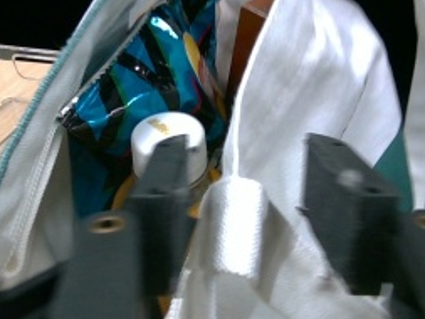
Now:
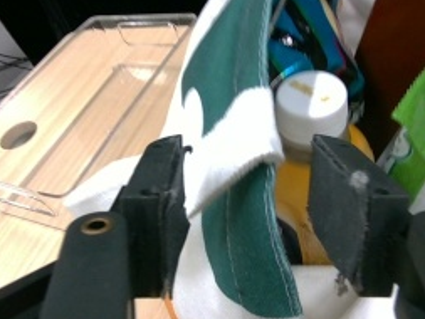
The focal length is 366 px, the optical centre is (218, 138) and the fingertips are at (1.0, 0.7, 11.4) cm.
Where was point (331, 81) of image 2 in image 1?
[187, 121]
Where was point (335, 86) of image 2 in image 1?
[189, 125]
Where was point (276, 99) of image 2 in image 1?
[131, 134]
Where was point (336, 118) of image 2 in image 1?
[193, 160]
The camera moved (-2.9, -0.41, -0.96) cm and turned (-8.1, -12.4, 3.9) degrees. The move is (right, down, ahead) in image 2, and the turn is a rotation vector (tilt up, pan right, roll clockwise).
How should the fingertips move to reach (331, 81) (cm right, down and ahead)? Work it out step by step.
In image 1: (187, 121)
Lens distortion: small
Without the rotation = (187, 121) rotated by (8.1, 12.4, -3.9) degrees = (264, 68)
Shift in x = 264 - 331 = -67 px
Pixels from centre = 264 - 218 = 46 px
Depth = (focal length * move right - pixels from centre * move ahead) / shift = (366 * (-2.9) - 46 * (-0.96)) / (-67) = (-1061.4 - (-44.16)) / (-67) = -1017.24 / (-67) = 15.2 cm
Right of the camera = (x - centre x) * depth / focal length = (331 - 218) * 15.2 / 366 = 4.7 cm
Down from the camera = (y - centre y) * depth / focal length = (81 - 138) * 15.2 / 366 = -2.4 cm
Offset = (right, down, depth) - fingertips = (4.7, -2.4, 15.2) - (1.0, 0.7, 11.4) = (3.7, -3.1, 3.8) cm
Would closing now pinch that exact spot? no
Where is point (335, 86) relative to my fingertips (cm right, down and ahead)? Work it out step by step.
In image 1: (189, 125)
Lens distortion: small
Without the rotation = (189, 125) rotated by (8.1, 12.4, -3.9) degrees = (266, 71)
Shift in x = 266 - 335 = -69 px
Pixels from centre = 266 - 218 = 48 px
Depth = (focal length * move right - pixels from centre * move ahead) / shift = (366 * (-2.9) - 48 * (-0.96)) / (-69) = (-1061.4 - (-46.08)) / (-69) = -1015.32 / (-69) = 14.7 cm
Right of the camera = (x - centre x) * depth / focal length = (335 - 218) * 14.7 / 366 = 4.7 cm
Down from the camera = (y - centre y) * depth / focal length = (86 - 138) * 14.7 / 366 = -2.1 cm
Offset = (right, down, depth) - fingertips = (4.7, -2.1, 14.7) - (1.0, 0.7, 11.4) = (3.7, -2.8, 3.3) cm
Would closing now pinch that exact spot? no
